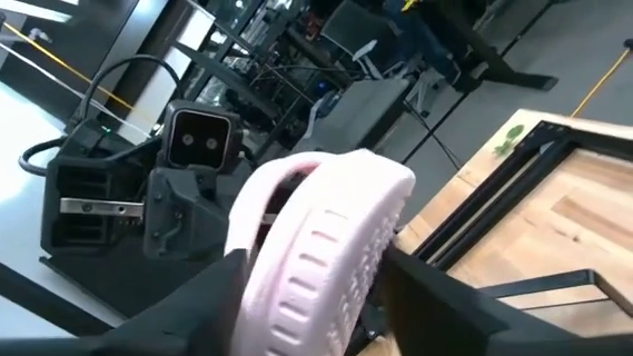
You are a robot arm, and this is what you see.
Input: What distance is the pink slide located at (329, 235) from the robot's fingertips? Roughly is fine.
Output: 3 centimeters.
